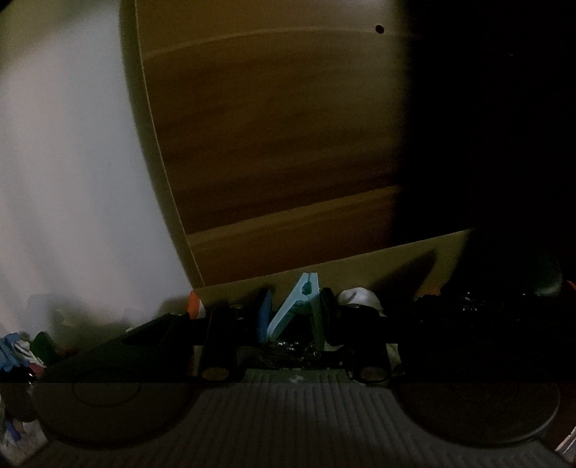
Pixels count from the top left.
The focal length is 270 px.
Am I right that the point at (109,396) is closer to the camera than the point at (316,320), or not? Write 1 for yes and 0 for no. 1
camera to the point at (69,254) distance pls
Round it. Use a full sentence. The estimated depth of the point at (69,254) from the camera is 19 cm.
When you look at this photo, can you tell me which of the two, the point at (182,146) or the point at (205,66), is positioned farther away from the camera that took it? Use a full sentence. Between the point at (205,66) and the point at (182,146), the one that lies farther from the camera is the point at (182,146).
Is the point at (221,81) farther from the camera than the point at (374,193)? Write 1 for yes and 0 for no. 0
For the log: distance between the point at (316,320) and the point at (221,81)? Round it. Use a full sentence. The point at (316,320) and the point at (221,81) are 15 cm apart.
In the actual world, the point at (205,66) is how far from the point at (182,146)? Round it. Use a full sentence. The distance separating the point at (205,66) and the point at (182,146) is roughly 6 cm.
